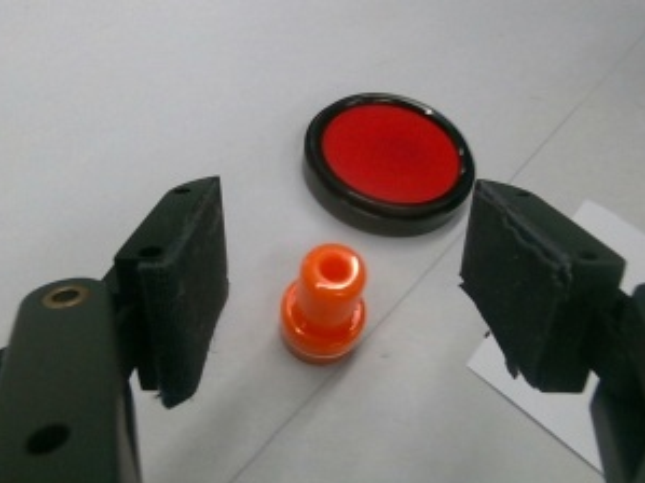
Is the arm less likely to bump nearby things while moving the black-rimmed red disc than while moving the orange knob?
=> no
Is this statement false or true: the orange knob is smaller than the black-rimmed red disc in real life?
=> true
A time-of-flight sensor at the camera times light round trips. Which gives the longer round trip: the orange knob or the black-rimmed red disc?
=> the black-rimmed red disc
